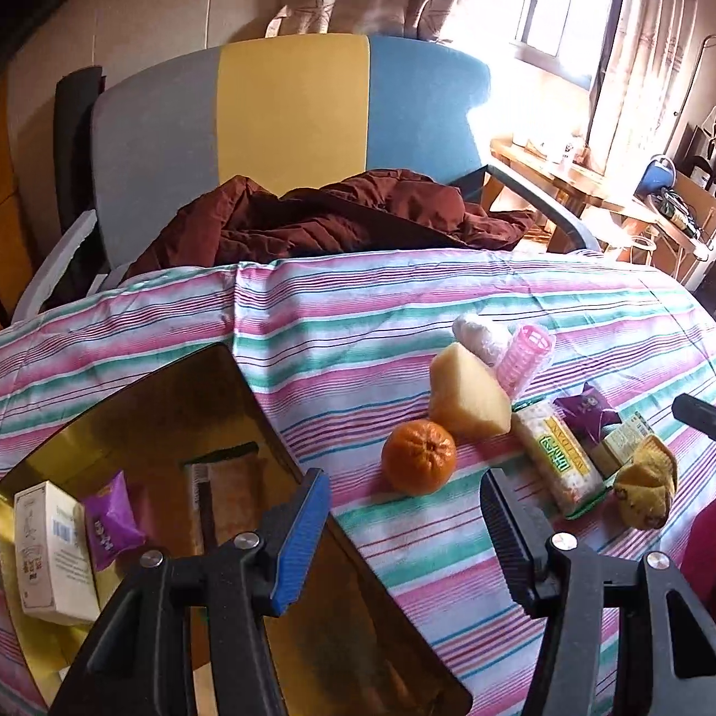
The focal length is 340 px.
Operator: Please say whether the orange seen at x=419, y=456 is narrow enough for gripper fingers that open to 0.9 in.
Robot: Nope.
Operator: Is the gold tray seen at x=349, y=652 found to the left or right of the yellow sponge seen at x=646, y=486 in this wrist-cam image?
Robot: Left.
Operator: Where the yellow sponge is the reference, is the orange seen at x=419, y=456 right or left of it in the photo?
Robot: Left.
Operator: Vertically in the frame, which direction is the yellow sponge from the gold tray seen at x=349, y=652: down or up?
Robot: Up.
